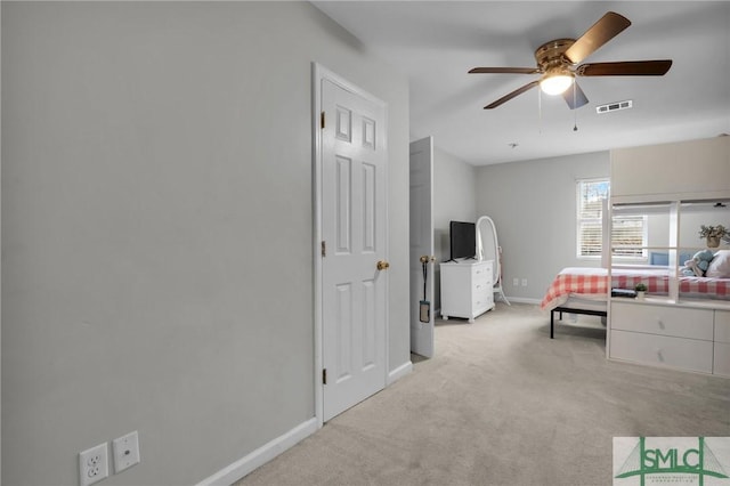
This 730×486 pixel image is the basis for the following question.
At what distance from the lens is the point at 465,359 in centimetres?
327

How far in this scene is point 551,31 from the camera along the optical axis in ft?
7.70

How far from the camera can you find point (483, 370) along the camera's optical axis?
3010 millimetres

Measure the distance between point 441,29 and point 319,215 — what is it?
4.68ft

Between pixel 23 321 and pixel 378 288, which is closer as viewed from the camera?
pixel 23 321

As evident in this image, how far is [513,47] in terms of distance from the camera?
8.39ft

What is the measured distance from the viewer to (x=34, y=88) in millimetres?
1107

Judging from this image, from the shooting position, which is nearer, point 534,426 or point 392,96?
point 534,426

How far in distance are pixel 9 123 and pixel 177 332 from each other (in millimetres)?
855

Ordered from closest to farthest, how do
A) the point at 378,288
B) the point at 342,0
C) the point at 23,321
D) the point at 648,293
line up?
the point at 23,321
the point at 342,0
the point at 378,288
the point at 648,293

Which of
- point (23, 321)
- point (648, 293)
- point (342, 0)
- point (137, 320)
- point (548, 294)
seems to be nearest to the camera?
point (23, 321)

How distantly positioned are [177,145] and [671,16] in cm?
283

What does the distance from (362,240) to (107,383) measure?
1.55 m

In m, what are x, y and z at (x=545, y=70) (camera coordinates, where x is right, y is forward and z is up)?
(1.21, 2.47, 1.15)

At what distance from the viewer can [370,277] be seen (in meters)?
2.53

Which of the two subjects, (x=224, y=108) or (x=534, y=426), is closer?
(x=224, y=108)

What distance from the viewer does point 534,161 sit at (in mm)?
6109

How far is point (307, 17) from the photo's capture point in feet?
6.82

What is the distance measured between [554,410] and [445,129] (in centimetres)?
321

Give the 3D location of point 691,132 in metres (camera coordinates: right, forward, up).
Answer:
(4.00, 4.54, 1.35)

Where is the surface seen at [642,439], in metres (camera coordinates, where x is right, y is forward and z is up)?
(1.48, 1.97, -1.05)

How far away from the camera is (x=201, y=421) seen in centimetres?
156

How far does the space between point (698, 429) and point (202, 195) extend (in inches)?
113
